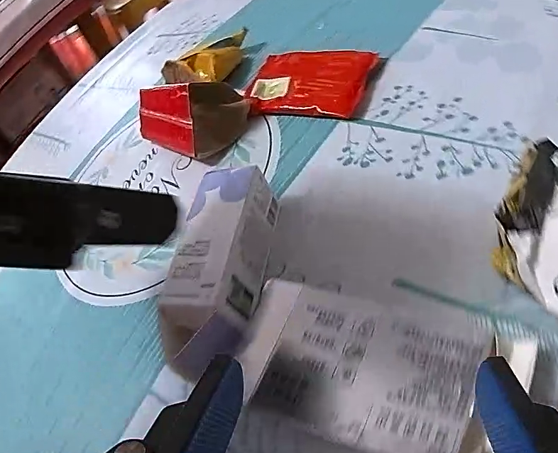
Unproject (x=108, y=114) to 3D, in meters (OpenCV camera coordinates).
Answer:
(-0.178, -0.115, 0.417)

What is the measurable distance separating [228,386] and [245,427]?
0.295ft

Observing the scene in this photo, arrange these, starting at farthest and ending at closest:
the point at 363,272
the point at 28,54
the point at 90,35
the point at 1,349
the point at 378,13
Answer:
the point at 90,35 > the point at 28,54 > the point at 378,13 > the point at 1,349 > the point at 363,272

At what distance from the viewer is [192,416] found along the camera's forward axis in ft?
0.304

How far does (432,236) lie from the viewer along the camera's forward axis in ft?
0.681

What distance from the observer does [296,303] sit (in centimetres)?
19.2

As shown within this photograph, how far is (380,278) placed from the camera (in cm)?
20.4

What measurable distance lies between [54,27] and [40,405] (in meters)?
1.237

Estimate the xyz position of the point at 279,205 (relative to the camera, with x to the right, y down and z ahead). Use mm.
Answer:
(0, -12, 256)

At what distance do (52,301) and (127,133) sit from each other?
6.50 inches

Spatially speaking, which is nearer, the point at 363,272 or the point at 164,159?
the point at 363,272

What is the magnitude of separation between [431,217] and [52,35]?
1314mm

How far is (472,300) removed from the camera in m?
0.181

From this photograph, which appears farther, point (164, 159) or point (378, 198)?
point (164, 159)

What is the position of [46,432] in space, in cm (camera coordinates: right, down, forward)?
(-15.1, 12.1, 22.1)

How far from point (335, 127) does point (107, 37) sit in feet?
4.791

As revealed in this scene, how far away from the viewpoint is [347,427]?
153mm

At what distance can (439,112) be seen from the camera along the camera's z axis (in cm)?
25.7

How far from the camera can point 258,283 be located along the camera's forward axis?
8.82 inches

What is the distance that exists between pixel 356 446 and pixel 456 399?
0.043 meters

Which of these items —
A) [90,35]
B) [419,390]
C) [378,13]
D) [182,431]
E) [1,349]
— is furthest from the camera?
[90,35]

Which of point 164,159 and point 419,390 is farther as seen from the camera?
point 164,159

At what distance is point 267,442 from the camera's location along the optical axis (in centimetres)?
17.7
